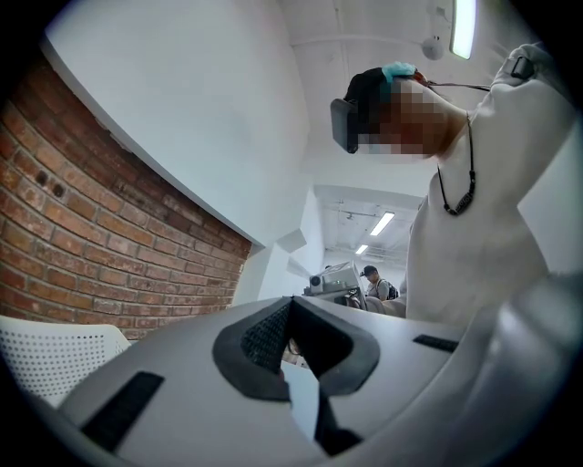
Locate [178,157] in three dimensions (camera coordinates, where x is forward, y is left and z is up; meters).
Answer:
(0.340, 0.368, 0.240)

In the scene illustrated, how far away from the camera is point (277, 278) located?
116.0 cm

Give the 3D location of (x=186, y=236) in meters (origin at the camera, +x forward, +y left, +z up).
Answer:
(0.547, 0.487, -0.026)

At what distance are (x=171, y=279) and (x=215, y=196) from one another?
16.78 inches

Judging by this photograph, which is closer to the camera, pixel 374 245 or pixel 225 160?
pixel 225 160

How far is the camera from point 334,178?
1.26 meters

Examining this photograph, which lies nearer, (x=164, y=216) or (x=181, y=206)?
(x=164, y=216)

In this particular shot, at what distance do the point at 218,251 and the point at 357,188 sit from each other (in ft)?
4.06

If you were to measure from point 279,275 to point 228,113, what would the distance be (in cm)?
117.4

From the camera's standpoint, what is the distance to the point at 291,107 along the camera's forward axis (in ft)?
3.29

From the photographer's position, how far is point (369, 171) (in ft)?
3.96

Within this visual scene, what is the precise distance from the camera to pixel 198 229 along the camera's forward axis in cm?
60.3

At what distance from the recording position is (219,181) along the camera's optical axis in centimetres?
53.4

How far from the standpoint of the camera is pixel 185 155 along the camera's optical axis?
362 millimetres

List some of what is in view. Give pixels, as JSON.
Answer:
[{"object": "basket", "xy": [46, 350]}]

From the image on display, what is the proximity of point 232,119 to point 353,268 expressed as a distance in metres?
0.75

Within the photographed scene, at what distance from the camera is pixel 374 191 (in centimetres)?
114.2

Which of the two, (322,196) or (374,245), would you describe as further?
(374,245)
